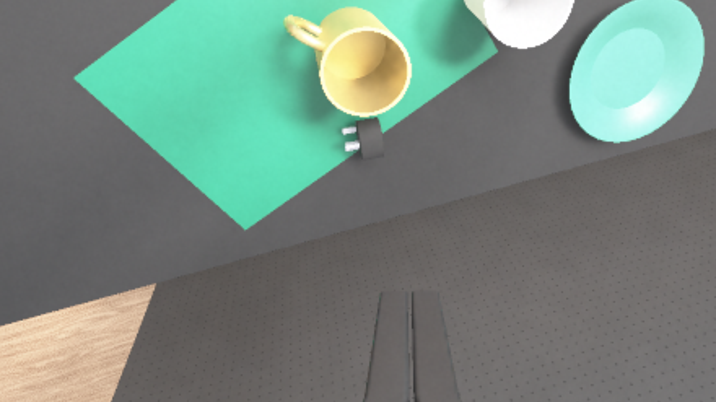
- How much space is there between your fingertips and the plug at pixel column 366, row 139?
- 15.2in
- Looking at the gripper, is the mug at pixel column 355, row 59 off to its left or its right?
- left
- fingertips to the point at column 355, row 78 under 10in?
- no
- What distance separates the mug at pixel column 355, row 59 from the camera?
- 19.0in
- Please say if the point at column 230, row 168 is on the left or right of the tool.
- left
